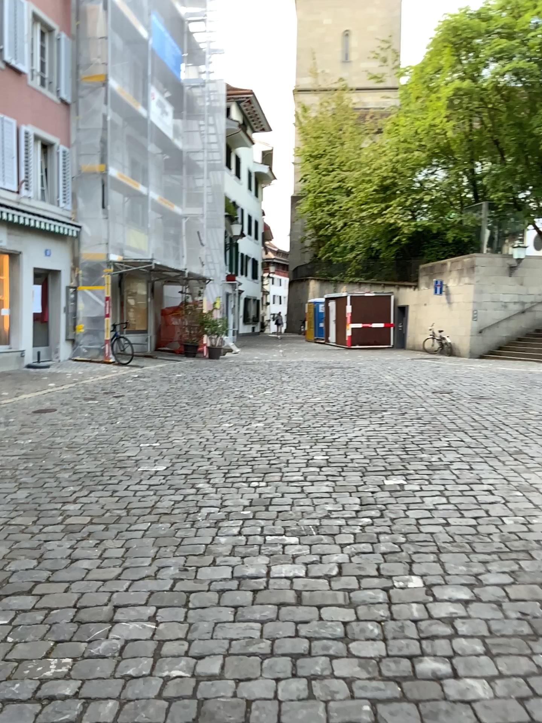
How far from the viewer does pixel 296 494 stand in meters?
4.11

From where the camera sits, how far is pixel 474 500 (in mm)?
3869

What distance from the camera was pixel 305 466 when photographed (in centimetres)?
482

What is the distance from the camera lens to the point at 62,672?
217 centimetres

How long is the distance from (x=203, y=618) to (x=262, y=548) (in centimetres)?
74

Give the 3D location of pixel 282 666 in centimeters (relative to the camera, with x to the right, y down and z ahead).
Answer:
(4, 110, 216)

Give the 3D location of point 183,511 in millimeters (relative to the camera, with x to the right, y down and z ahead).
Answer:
(-561, 960, 3797)

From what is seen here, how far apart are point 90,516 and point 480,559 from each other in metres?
2.30

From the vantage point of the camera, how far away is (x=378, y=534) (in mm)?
3352

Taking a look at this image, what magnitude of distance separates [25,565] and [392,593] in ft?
6.07

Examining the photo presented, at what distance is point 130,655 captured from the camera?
2.25m

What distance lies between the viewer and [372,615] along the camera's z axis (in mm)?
2480

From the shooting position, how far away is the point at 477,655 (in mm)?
2186

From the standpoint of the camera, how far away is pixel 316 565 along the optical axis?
9.75 ft

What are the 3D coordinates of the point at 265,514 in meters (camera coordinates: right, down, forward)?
(-0.04, 0.96, 3.71)
